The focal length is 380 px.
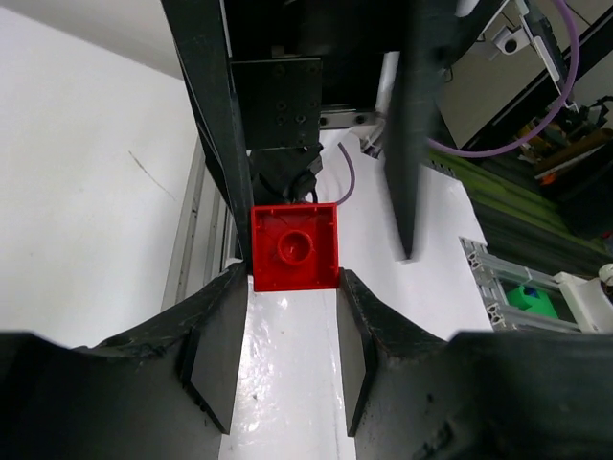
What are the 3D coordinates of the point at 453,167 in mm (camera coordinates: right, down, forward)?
(1308, -589, 3333)

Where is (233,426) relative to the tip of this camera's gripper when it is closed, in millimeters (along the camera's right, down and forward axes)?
(-68, 178, 227)

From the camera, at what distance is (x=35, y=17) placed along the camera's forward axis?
0.601m

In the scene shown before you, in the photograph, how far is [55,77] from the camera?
1.738 feet

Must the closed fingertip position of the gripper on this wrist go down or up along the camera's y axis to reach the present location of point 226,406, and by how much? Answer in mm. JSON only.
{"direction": "down", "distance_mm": 35}

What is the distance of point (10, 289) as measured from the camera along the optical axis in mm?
354

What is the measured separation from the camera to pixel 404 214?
0.155 metres

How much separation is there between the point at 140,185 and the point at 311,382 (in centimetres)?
33.5

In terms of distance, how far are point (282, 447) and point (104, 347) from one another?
379 mm

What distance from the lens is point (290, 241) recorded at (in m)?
0.142

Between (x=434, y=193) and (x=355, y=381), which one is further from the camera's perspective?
(x=434, y=193)

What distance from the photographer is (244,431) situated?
0.380m

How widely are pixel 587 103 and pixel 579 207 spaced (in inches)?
41.02

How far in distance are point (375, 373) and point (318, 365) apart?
1.400 feet

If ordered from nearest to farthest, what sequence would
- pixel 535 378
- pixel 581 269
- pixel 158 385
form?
pixel 535 378, pixel 158 385, pixel 581 269

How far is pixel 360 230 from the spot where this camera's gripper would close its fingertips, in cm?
52.3

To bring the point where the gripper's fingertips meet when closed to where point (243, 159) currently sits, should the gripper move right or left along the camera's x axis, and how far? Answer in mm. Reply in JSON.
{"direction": "left", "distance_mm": 19}

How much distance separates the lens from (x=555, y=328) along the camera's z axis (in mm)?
756

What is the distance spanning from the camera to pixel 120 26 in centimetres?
63.2

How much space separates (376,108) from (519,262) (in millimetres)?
3174

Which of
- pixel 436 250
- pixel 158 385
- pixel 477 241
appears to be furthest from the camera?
pixel 477 241

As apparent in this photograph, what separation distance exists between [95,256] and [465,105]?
3857 millimetres

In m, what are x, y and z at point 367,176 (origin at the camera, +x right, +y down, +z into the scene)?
(0.125, -0.116, 0.773)

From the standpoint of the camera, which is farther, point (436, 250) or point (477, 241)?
point (477, 241)

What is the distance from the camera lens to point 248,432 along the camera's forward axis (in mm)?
381

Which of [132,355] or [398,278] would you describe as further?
[398,278]

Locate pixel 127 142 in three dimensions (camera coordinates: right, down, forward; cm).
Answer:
(-25.1, -12.8, 52.6)
